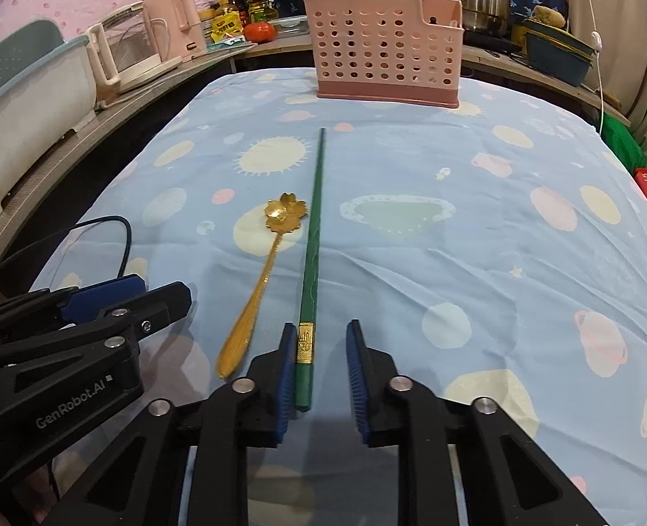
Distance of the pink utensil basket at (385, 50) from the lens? 24.5 cm
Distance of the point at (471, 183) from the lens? 18.2 cm
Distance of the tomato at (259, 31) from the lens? 59.4 cm
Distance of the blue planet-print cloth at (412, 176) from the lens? 19.2 cm
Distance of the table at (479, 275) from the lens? 13.4 cm
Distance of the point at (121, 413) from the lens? 10.4 cm
